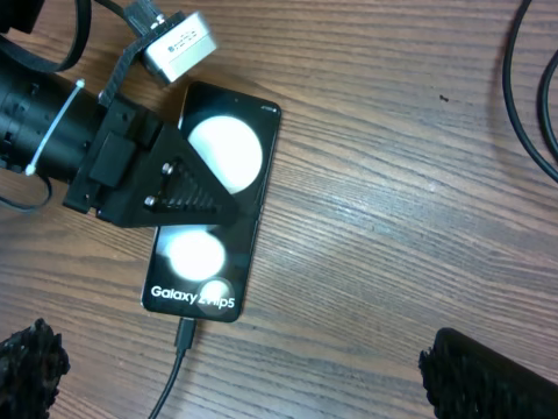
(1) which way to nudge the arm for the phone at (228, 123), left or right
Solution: The answer is left.
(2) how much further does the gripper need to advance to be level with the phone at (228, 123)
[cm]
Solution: Something like 21.3 centimeters.
